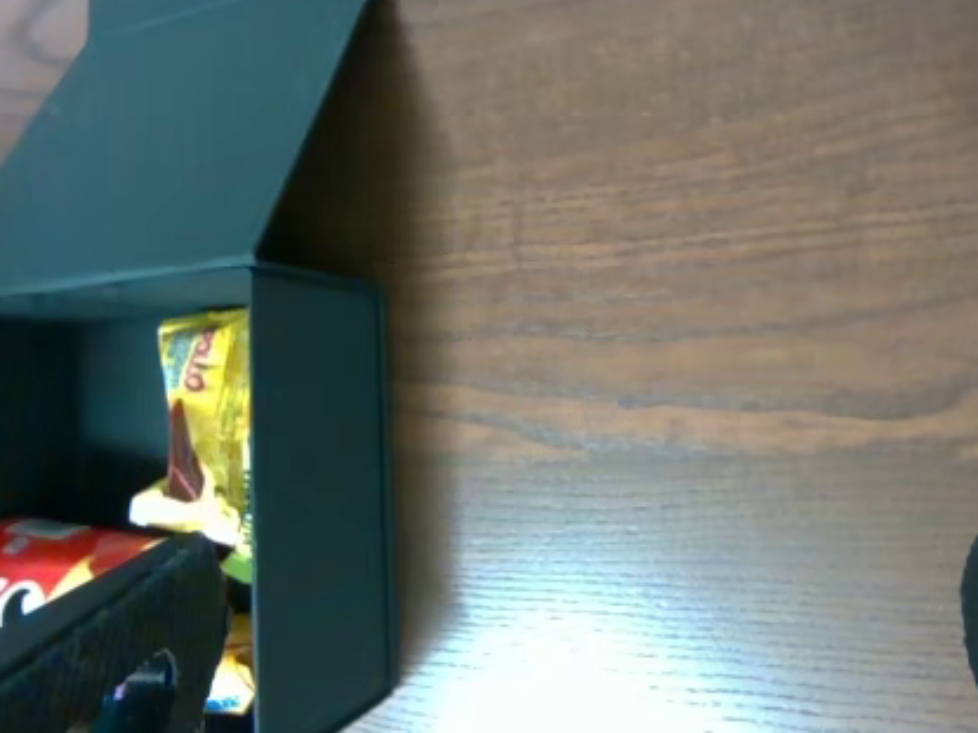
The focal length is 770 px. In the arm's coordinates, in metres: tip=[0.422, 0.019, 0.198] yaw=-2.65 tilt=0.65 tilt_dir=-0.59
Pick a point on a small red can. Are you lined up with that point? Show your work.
Small red can: pixel (27, 559)
Going straight down, the gripper lands at: (768, 471)
Gap right in the image: about -0.308 m
Gap up in the image: about -0.043 m
Image right, in the arm's axes = (cos(yaw), sin(yaw)) = (cos(-2.65), sin(-2.65)) = (-0.882, -0.472)
Image up, in the arm's axes = (-sin(yaw), cos(yaw)) = (0.472, -0.882)
Move = gap right * image right + gap up * image up = -0.308 * (-0.882, -0.472) + (-0.043) * (0.472, -0.882) = (0.251, 0.183) m
Target = tip + move = (0.422, 0.019) + (0.251, 0.183) = (0.673, 0.202) m
Distance to move = sqrt(0.251^2 + 0.183^2) = 0.311 m
Lined up (within 0.02 m)? 0.311 >= 0.02, so no
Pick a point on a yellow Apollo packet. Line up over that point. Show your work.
Yellow Apollo packet: pixel (199, 500)
Going straight down, the gripper lands at: (768, 471)
Gap right in the image: about -0.236 m
Gap up in the image: about -0.018 m
Image right, in the arm's axes = (cos(yaw), sin(yaw)) = (cos(-2.65), sin(-2.65)) = (-0.882, -0.472)
Image up, in the arm's axes = (-sin(yaw), cos(yaw)) = (0.472, -0.882)
Move = gap right * image right + gap up * image up = -0.236 * (-0.882, -0.472) + (-0.018) * (0.472, -0.882) = (0.200, 0.127) m
Target = tip + move = (0.422, 0.019) + (0.200, 0.127) = (0.622, 0.146) m
Distance to move = sqrt(0.200^2 + 0.127^2) = 0.237 m
Lined up to begin with (within 0.02 m)? 0.237 >= 0.02, so no
